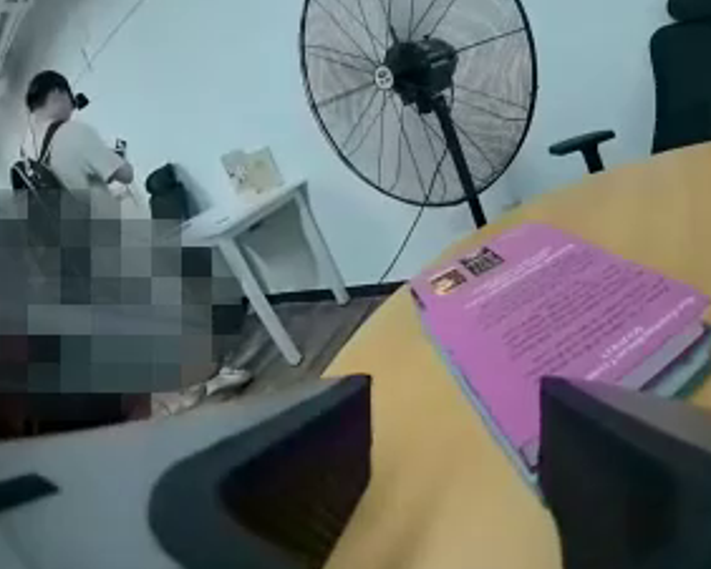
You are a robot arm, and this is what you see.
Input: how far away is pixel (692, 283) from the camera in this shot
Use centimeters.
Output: 26.7cm
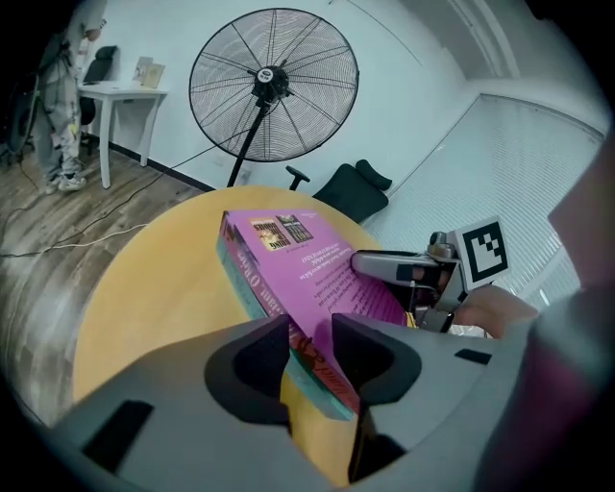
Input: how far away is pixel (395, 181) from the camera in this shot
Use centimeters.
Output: 106.5cm
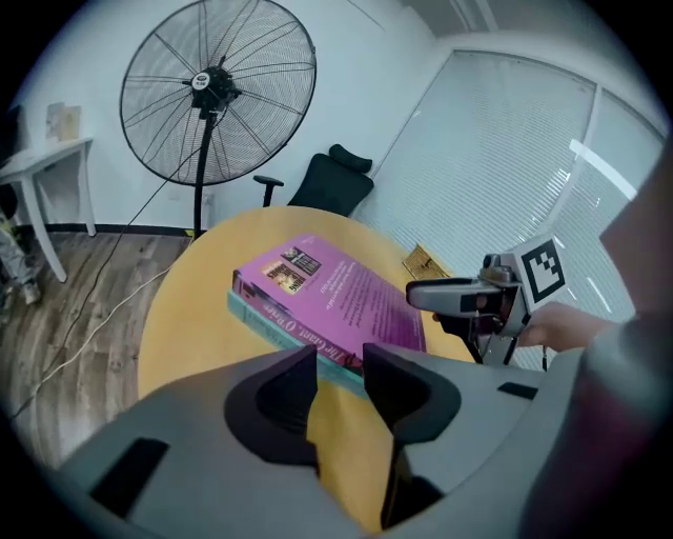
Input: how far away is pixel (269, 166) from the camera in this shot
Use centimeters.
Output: 96.4cm
